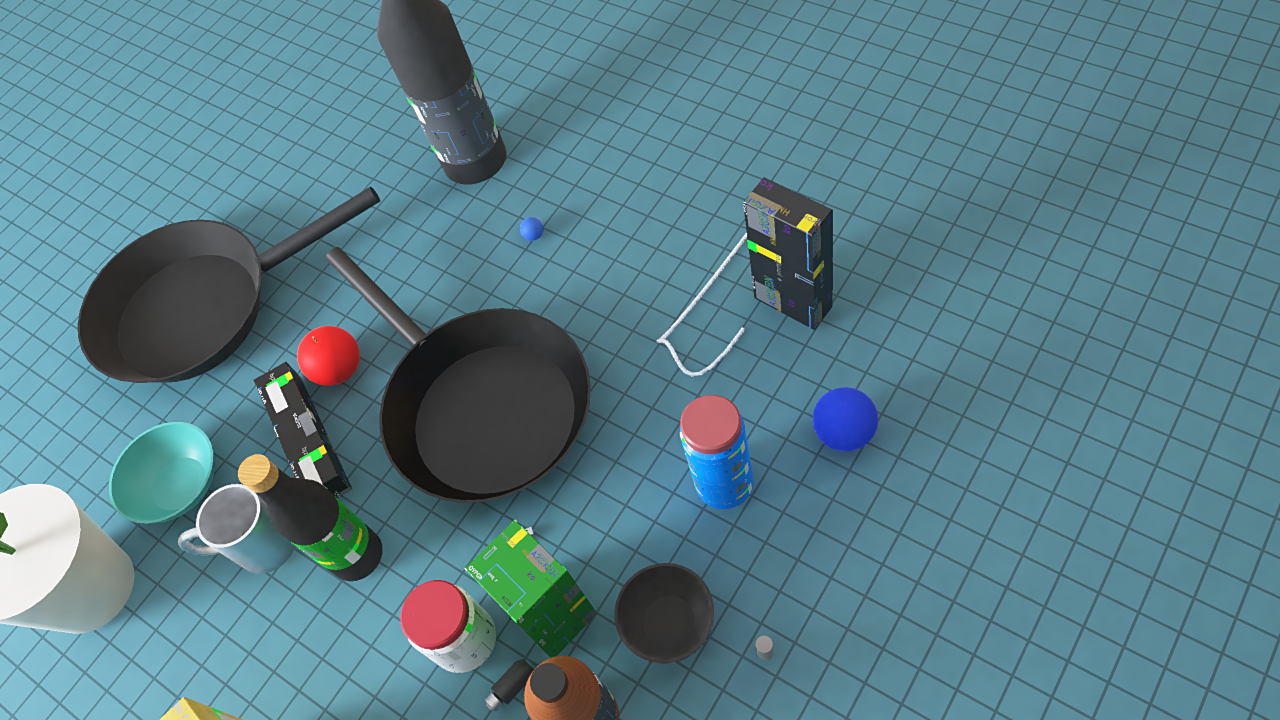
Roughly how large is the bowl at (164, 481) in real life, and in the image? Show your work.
Real size ≈ 10.7 cm
Edge pixels: (141, 434), (181, 514)
Size in the image = √((181 - 141)² + (514 - 434)²) = 89 px
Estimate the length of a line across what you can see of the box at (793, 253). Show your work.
Real size ≈ 9.2 cm
Edge pixels: (749, 253), (832, 253)
Size in the image = 832 - 749 = 83 px
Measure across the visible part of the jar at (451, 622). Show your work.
Real size ≈ 6.7 cm
Edge pixels: (422, 652), (474, 600)
Size in the image = √((474 - 422)² + (652 - 600)²) = 74 px
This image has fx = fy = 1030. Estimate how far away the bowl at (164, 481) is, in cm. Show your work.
Depth = focal length · real size / size in the image = 1030 · 10.7 / 89 = 123.8 cm
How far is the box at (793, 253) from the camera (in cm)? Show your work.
Depth = focal length · real size / size in the image = 1030 · 9.2 / 83 = 114.2 cm
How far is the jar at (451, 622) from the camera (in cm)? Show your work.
Depth = focal length · real size / size in the image = 1030 · 6.7 / 74 = 93.3 cm
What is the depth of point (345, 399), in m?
1.219
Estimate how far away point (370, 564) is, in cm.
109.4
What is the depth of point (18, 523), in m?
1.053
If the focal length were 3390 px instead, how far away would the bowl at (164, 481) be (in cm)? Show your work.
Depth = focal length · real size / size in the image = 3390 · 10.7 / 89 = 407.6 cm
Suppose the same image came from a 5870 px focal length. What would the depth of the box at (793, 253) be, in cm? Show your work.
Depth = focal length · real size / size in the image = 5870 · 9.2 / 83 = 650.7 cm
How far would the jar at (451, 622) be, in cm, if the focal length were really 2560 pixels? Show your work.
Depth = focal length · real size / size in the image = 2560 · 6.7 / 74 = 231.8 cm
